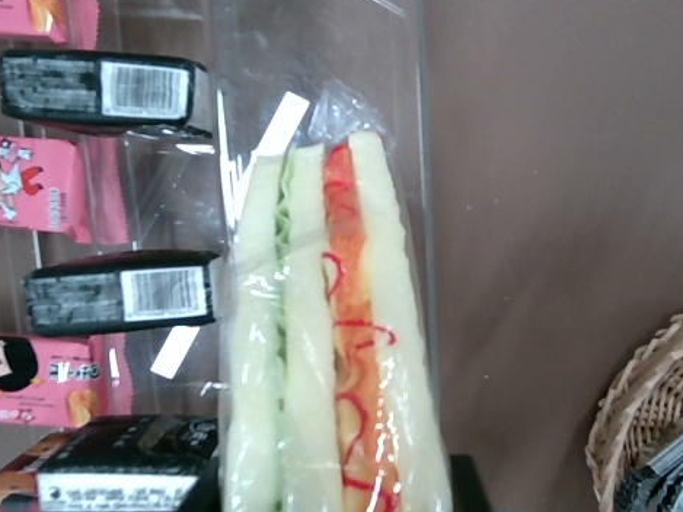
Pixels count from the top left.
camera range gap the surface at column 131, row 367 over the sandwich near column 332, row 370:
18.7 centimetres
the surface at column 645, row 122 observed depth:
33.5 centimetres
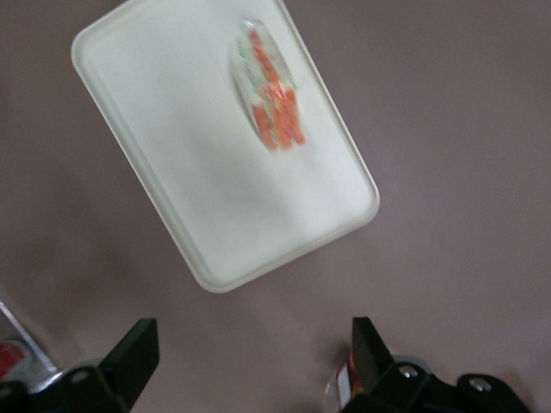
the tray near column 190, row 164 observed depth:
43.6 centimetres
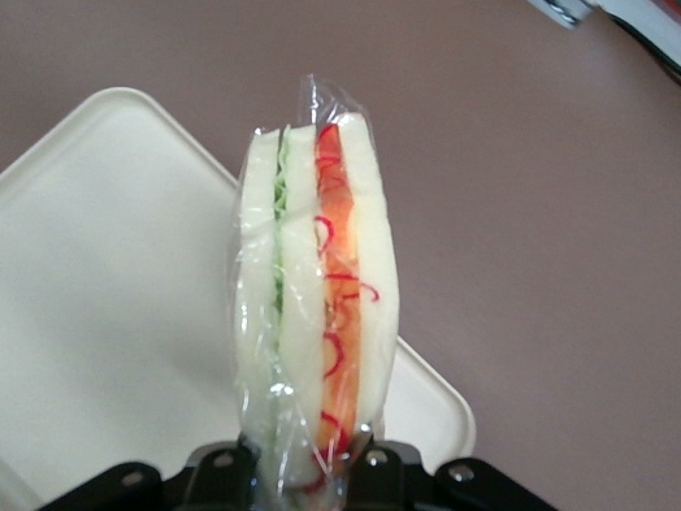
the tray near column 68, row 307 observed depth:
36.2 centimetres
